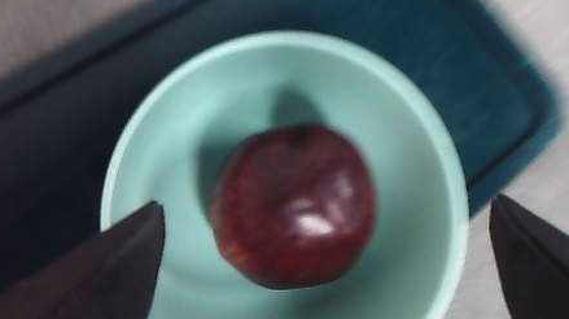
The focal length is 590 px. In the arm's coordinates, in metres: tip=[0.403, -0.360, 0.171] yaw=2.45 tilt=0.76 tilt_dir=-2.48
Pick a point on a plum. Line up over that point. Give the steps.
Plum: pixel (292, 206)
Spot straight below the gripper: (283, 254)
Gap right in the image ≈ 0.002 m
Gap up in the image ≈ 0.015 m
Image right, in the arm's axes = (cos(yaw), sin(yaw)) = (cos(2.45), sin(2.45)) = (-0.770, 0.638)
Image up, in the arm's axes = (-sin(yaw), cos(yaw)) = (-0.638, -0.770)
Move = gap right × image right + gap up × image up = 0.002 × (-0.770, 0.638) + 0.015 × (-0.638, -0.770) = (-0.011, -0.010) m
New position = tip + move = (0.403, -0.360) + (-0.011, -0.010) = (0.392, -0.370) m
Length of the move = √((-0.011)² + (-0.010)²) = 0.015 m
Lined up to begin with (within 0.02 m)? 0.015 < 0.02, so yes
